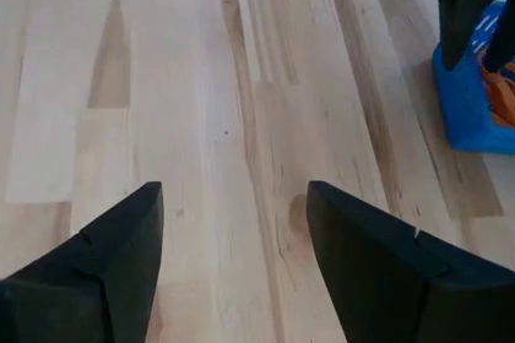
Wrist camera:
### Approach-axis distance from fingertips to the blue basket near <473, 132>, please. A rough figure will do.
16 centimetres.

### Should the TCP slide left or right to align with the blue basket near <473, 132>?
Right.

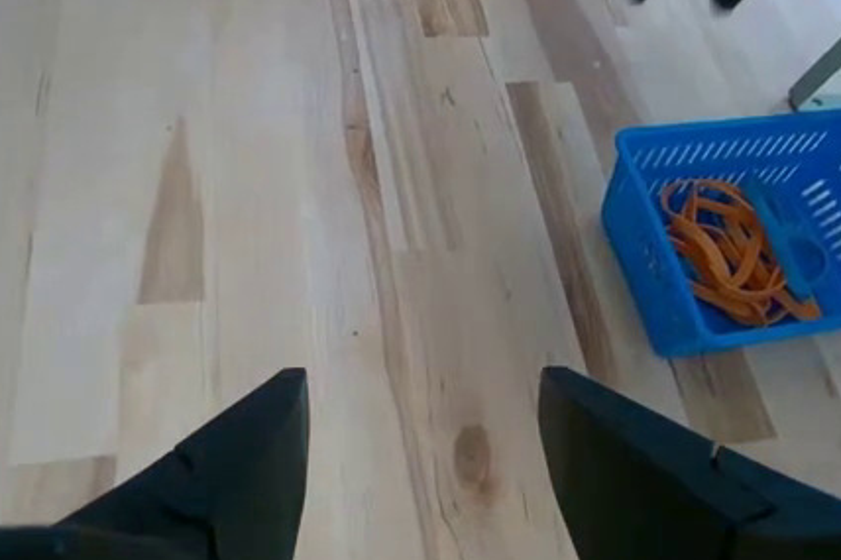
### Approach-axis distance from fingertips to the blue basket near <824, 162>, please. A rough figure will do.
26 centimetres.

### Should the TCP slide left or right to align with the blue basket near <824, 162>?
Right.

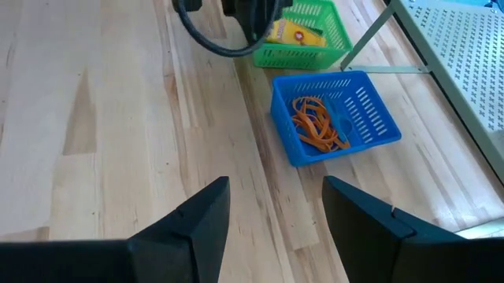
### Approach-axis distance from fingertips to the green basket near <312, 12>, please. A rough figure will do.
38 centimetres.

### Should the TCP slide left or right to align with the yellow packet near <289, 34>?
Right.

